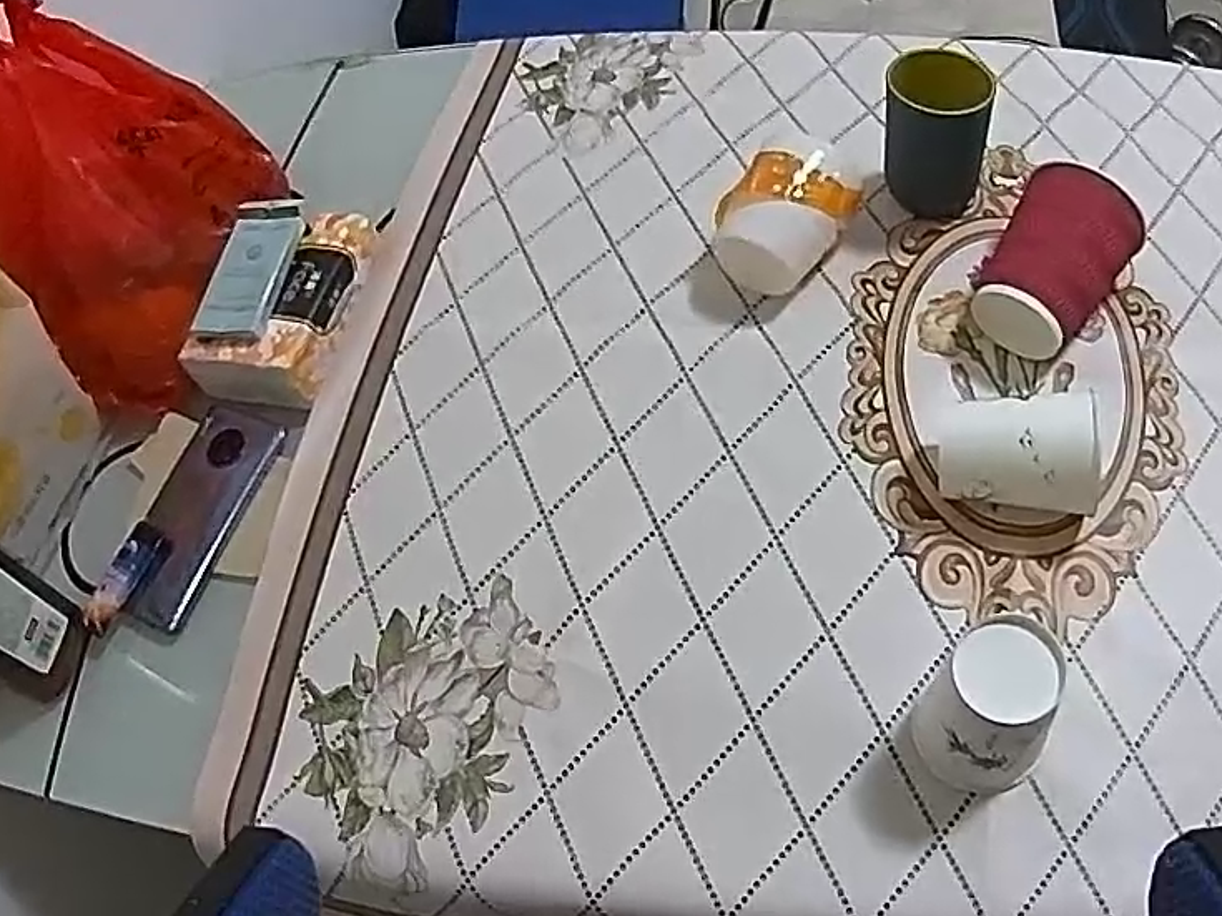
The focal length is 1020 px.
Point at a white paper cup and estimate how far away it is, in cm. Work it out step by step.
Position in the image: (1031, 453)
Opposite edges: (932, 463), (1103, 451)
Apparent span = sqrt((1103 - 932)^2 + (463 - 451)^2) = 171 px
True span: about 9.3 cm
Distance from the camera = focal length * true span / apparent span = 1020 * 9.3 / 171 = 55.5 cm
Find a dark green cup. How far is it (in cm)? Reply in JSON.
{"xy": [938, 93], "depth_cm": 62.8}
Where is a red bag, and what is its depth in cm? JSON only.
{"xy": [98, 175], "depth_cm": 57.2}
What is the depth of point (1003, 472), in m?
0.538
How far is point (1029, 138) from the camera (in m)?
0.721
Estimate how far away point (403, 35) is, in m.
1.251
